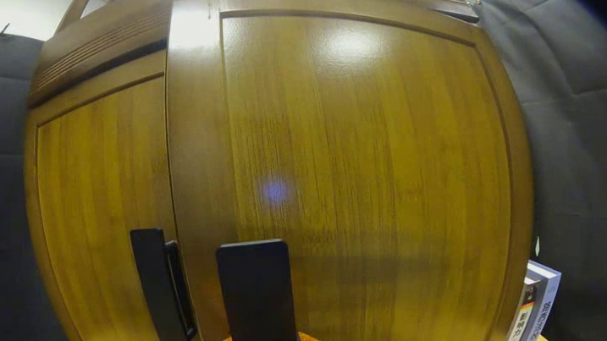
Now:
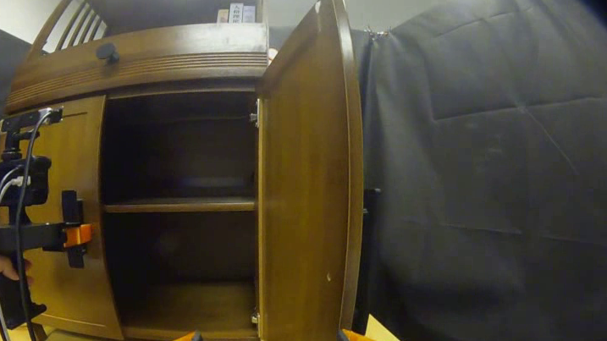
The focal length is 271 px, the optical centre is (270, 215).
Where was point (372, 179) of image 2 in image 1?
hidden
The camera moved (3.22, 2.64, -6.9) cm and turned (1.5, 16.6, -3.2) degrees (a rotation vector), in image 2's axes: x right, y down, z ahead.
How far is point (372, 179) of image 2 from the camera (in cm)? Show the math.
In image 1: hidden, so can't triangulate
Estimated depth ~ 103.6 cm
